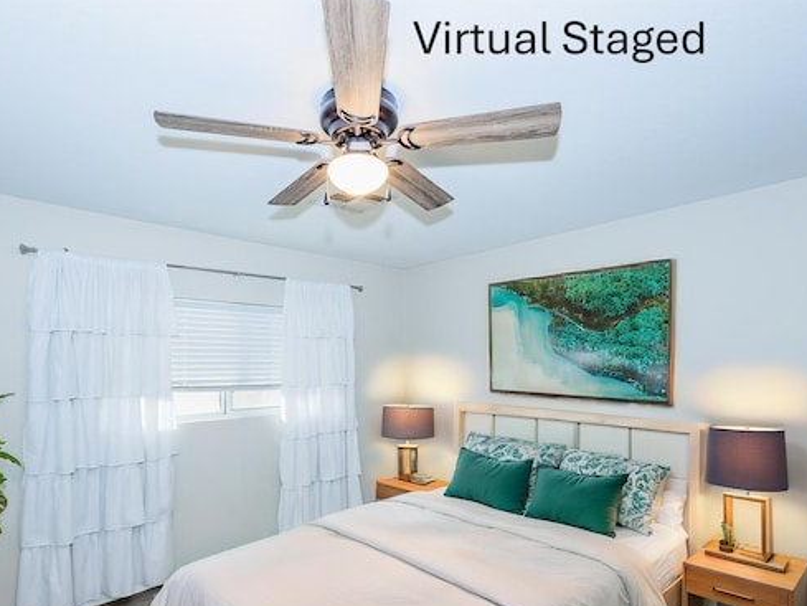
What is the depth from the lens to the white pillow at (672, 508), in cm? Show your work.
Opposite edges: (670, 490), (670, 525)
True size across the view ≈ 20.7 cm
Size in pixels = 525 − 490 = 35 px
Focal length ≈ 470 px
Depth = focal length × true size / size in pixels = 470 × 20.7 / 35 = 278.0 cm
